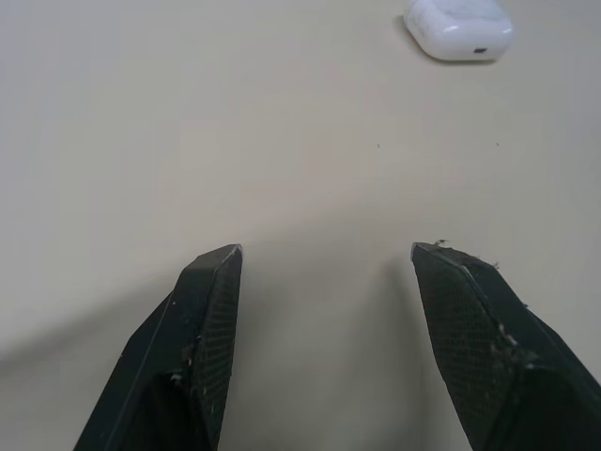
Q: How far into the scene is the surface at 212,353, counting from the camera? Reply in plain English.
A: Depth: 69 mm.
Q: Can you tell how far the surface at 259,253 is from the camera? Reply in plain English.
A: The depth is 110 mm.
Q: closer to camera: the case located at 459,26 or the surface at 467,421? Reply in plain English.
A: the surface at 467,421
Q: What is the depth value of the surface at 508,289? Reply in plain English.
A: 68 mm or so.
